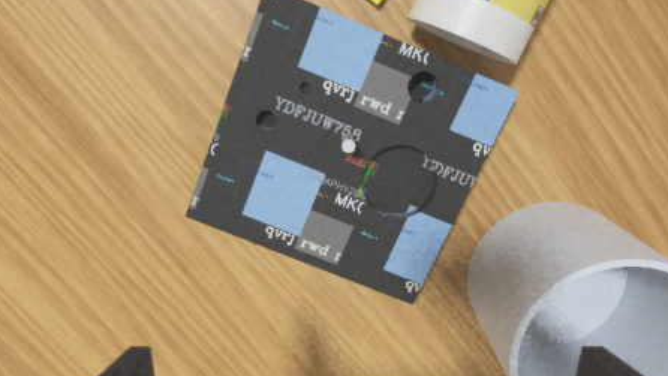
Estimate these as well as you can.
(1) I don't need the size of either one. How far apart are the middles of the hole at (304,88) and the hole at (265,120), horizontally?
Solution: around 2.3 centimeters
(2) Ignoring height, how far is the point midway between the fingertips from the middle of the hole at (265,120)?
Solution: around 5.8 centimeters
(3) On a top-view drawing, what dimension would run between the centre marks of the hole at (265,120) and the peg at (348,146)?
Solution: around 3.8 centimeters
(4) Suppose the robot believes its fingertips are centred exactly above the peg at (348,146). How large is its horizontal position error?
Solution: around 3.5 centimeters
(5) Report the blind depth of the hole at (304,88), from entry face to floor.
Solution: around 0.4 centimeters
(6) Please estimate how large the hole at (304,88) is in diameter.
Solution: around 0.5 centimeters
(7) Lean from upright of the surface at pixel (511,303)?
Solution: around 0 degrees
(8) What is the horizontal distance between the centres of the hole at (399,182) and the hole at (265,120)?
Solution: around 6.8 centimeters
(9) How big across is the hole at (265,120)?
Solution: around 0.9 centimeters
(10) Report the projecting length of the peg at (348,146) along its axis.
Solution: around 1.9 centimeters
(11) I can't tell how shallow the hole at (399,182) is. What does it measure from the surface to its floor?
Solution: around 0.7 centimeters
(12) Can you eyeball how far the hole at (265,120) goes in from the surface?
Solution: around 0.9 centimeters
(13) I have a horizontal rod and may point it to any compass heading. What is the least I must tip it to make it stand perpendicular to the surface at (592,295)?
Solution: around 90 degrees
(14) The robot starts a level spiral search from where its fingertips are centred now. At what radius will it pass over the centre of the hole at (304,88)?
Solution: around 6.1 centimeters
